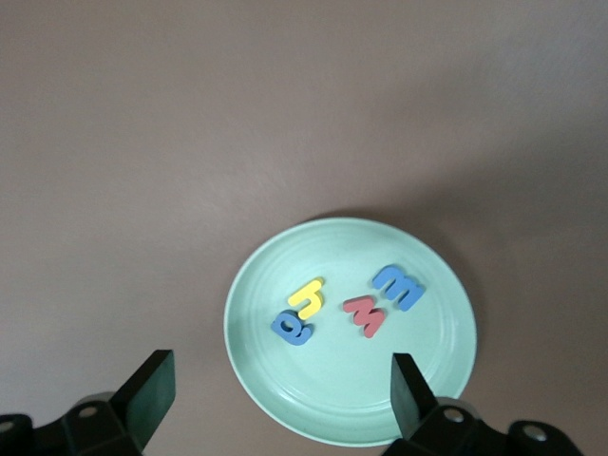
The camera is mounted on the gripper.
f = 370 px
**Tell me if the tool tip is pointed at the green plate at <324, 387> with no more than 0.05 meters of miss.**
no

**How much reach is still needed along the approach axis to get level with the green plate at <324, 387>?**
6.0 inches

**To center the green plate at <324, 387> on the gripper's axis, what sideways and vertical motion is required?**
1.0 inches right, 3.5 inches down

